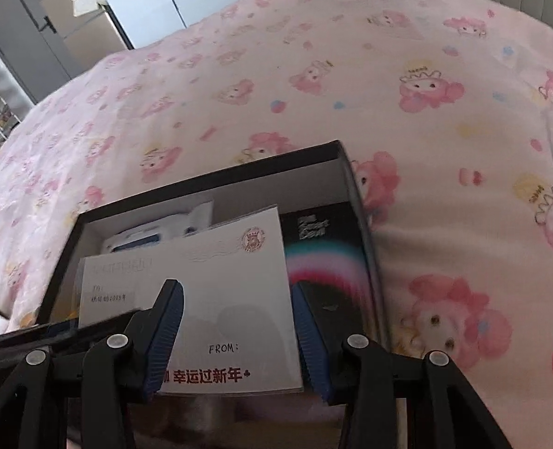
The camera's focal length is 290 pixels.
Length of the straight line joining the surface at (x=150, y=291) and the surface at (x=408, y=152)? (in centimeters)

25.5 centimeters

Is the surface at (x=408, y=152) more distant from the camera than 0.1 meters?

yes

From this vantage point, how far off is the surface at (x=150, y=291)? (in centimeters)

14.6 centimeters

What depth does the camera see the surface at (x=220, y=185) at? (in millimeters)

248 millimeters

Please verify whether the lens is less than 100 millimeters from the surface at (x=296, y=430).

no

